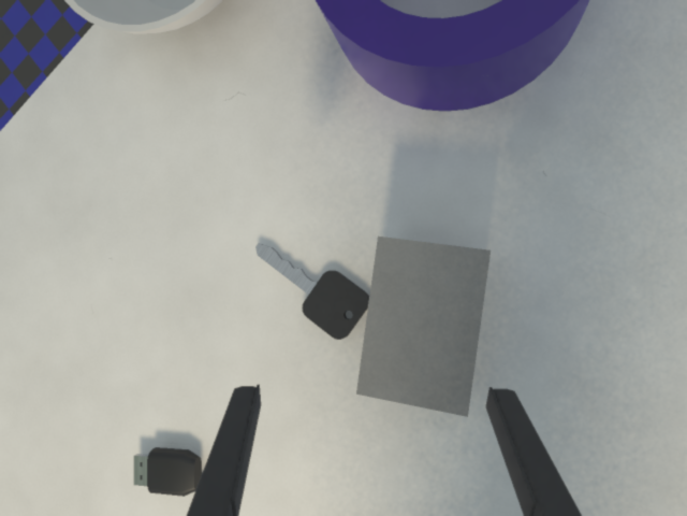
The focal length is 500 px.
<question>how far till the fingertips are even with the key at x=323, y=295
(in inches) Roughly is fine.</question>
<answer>3 in more.</answer>
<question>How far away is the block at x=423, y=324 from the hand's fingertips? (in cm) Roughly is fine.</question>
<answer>Distance is 5 cm.</answer>
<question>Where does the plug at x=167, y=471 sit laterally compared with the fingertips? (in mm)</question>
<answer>I'd say 90 mm to the left.</answer>
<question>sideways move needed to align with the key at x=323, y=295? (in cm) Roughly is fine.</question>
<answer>Looks like 2 cm to the left.</answer>
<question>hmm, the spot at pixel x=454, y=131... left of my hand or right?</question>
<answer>right</answer>
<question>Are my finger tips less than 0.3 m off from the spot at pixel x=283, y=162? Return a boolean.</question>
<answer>true</answer>
